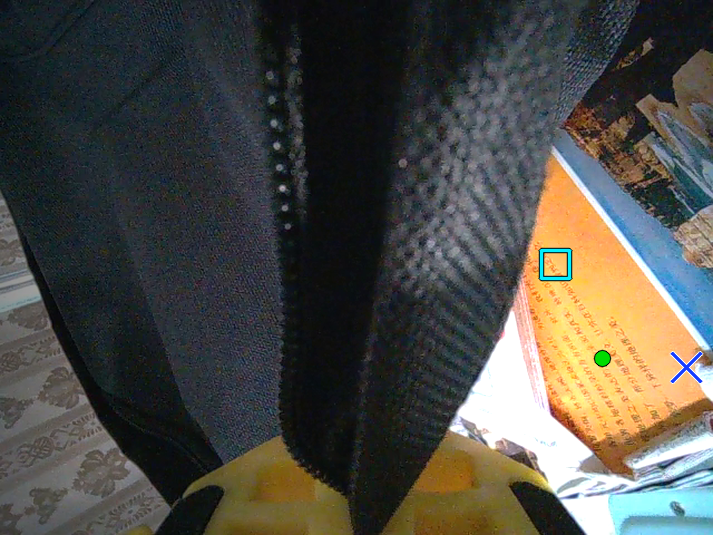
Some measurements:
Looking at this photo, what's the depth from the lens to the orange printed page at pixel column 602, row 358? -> Roughly 0.127m from the viewpoint.
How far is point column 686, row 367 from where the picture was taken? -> Roughly 0.109m.
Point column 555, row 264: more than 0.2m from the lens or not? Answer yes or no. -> no
